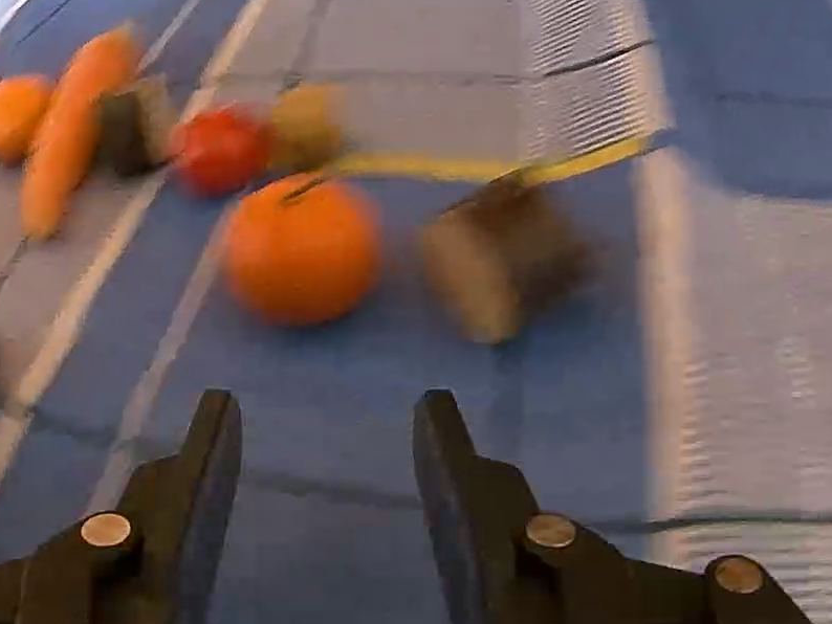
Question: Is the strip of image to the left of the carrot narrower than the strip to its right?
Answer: Yes

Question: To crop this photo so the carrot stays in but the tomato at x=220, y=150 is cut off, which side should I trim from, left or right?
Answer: Right

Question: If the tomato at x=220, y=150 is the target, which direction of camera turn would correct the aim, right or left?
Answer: Left

